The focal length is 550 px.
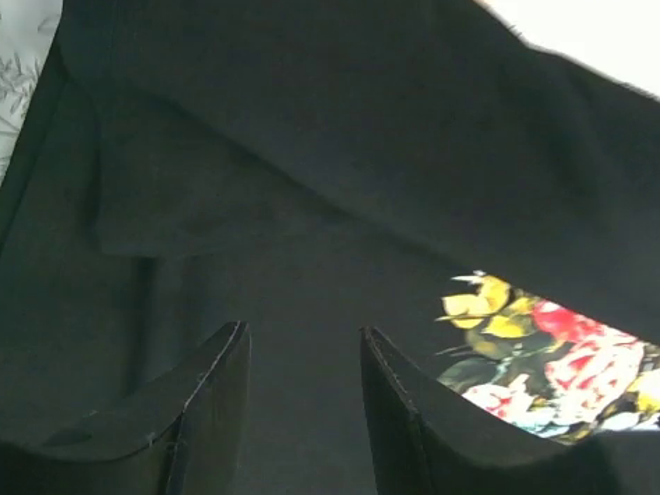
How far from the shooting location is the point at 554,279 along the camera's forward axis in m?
0.29

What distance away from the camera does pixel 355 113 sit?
208 millimetres

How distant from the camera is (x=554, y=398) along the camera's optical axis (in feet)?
1.10

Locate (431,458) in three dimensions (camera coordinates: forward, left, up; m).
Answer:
(0.064, -0.012, -0.025)

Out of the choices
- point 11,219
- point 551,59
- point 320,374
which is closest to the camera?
point 11,219

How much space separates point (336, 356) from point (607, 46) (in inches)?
7.26

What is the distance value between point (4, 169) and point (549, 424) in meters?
0.33

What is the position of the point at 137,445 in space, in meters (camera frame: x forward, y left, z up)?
(0.067, 0.024, -0.025)

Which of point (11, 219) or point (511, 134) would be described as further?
point (511, 134)

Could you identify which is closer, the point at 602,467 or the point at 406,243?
the point at 602,467

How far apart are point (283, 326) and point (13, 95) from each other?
14.2 centimetres

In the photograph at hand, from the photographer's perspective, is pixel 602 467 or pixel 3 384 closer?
pixel 602 467

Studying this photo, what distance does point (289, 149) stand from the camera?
203 millimetres

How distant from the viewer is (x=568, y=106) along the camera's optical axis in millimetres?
248

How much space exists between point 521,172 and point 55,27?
0.629 ft

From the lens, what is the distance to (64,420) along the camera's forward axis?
0.762ft

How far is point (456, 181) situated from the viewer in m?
0.24

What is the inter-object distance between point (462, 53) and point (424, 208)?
0.210 feet

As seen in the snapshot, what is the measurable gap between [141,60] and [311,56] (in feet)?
0.19

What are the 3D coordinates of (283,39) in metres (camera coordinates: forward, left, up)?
(0.185, 0.016, 0.070)

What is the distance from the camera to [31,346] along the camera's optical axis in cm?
21.2

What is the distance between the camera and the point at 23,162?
0.18 meters

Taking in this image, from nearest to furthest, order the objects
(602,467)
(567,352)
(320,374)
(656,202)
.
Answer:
1. (602,467)
2. (320,374)
3. (656,202)
4. (567,352)
